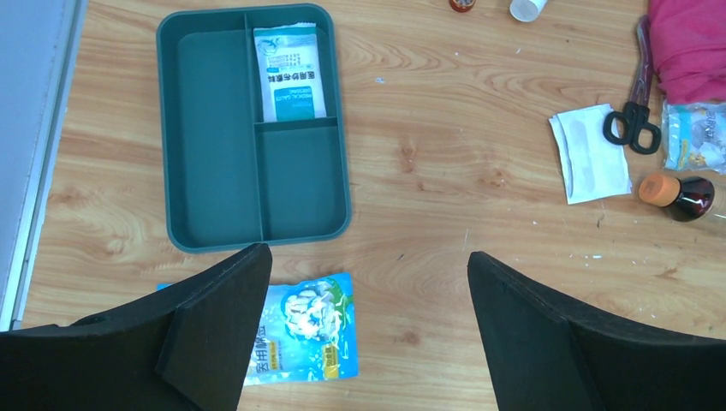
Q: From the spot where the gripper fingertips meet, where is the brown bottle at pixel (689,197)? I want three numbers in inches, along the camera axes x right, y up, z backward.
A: (11.4, 1.2, -7.0)
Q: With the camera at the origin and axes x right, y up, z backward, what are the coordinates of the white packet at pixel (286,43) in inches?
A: (-3.1, 6.3, -13.9)
